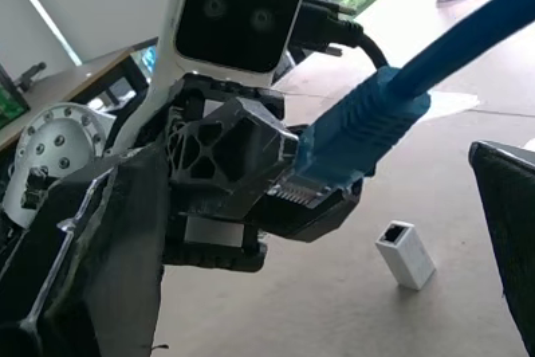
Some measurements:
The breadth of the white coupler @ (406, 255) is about 2.2 centimetres.
